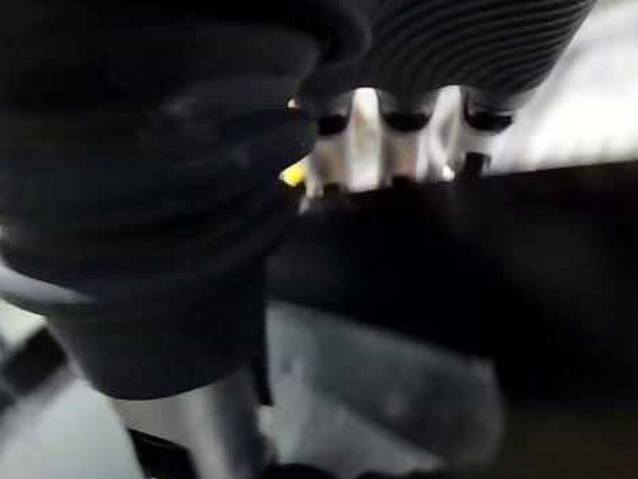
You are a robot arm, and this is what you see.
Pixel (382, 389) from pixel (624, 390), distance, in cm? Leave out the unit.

5.7

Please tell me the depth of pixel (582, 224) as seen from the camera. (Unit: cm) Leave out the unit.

8.9

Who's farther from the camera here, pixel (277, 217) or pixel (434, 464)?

pixel (434, 464)

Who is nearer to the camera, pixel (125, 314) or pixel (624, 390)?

pixel (125, 314)

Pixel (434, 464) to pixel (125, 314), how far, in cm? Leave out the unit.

7.8

